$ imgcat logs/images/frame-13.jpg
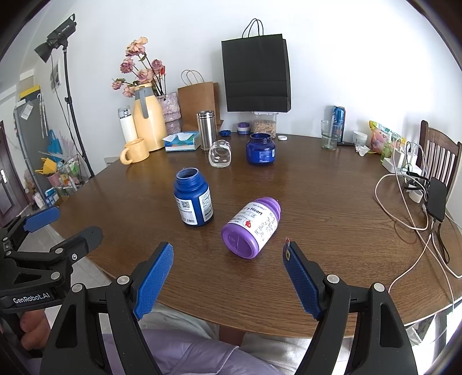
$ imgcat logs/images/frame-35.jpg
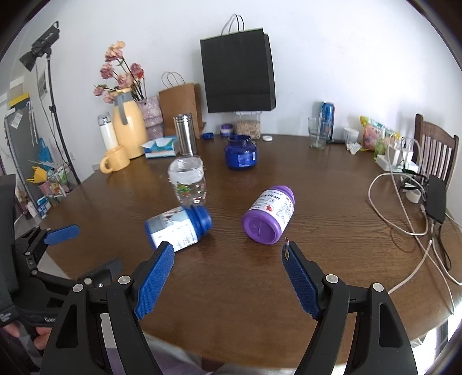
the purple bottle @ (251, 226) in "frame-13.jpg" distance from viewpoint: 0.23 m
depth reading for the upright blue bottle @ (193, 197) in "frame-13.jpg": 0.29 m
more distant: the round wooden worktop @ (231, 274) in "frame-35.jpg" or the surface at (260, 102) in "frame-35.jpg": the surface at (260, 102) in "frame-35.jpg"
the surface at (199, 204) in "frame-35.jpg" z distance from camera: 0.35 m
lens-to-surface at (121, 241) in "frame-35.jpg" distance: 0.29 m
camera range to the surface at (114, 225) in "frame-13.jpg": 0.34 m
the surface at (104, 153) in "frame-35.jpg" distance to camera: 1.09 m
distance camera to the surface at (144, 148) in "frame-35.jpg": 0.60 m
